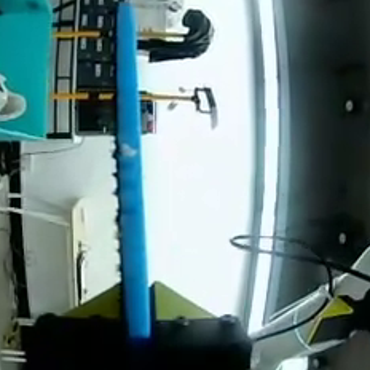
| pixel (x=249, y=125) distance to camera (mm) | 3369 |
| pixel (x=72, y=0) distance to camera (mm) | 2432 |
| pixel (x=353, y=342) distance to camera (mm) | 2927 |
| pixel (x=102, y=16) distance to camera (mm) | 2519 |
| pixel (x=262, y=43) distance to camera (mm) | 3003 |
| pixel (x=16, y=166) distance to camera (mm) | 2950 |
